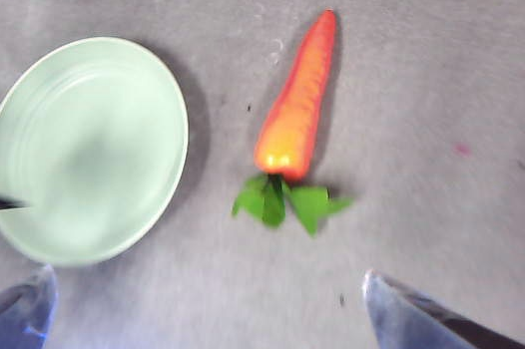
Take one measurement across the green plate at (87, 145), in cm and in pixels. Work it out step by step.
Real span ≈ 19.9 cm
Opposite edges: (85, 39), (85, 263)
Span in pixels = 263 - 39 = 224 px
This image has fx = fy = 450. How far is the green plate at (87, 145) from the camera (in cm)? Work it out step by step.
Distance = focal length * real span / span in pixels = 450 * 19.9 / 224 = 40.0 cm
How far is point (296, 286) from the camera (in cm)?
33.2
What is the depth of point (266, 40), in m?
0.378
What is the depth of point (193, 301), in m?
0.355
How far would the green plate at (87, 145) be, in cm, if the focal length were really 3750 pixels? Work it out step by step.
Distance = focal length * real span / span in pixels = 3750 * 19.9 / 224 = 333.1 cm
